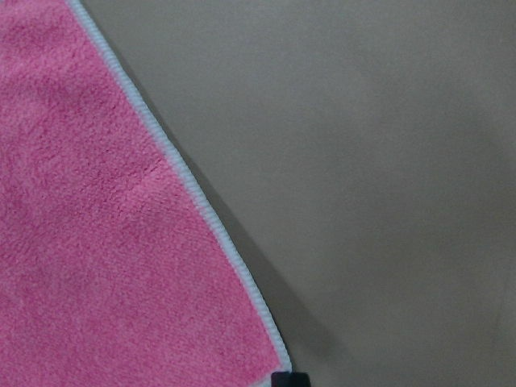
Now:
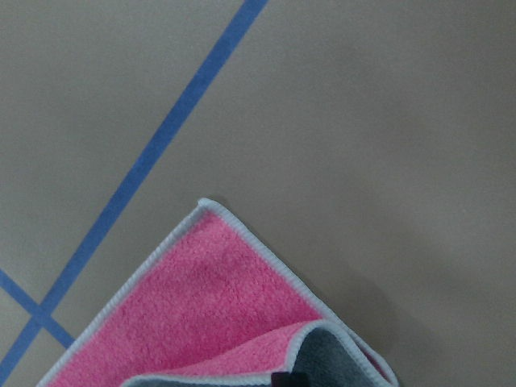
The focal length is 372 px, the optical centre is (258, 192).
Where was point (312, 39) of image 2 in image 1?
out of view
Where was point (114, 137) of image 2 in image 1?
out of view
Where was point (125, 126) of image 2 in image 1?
out of view
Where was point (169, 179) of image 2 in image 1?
out of view
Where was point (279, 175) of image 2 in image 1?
out of view
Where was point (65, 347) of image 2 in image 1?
out of view
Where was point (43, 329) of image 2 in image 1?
out of view
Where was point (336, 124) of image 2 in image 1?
out of view
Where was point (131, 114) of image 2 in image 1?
out of view
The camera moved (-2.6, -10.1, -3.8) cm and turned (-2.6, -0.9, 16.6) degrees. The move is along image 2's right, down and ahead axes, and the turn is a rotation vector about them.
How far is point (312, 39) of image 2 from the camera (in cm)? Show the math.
In image 1: out of view, so can't triangulate
Depth: about 18.9 cm
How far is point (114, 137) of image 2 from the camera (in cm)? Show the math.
In image 1: out of view, so can't triangulate
Depth: about 21.8 cm
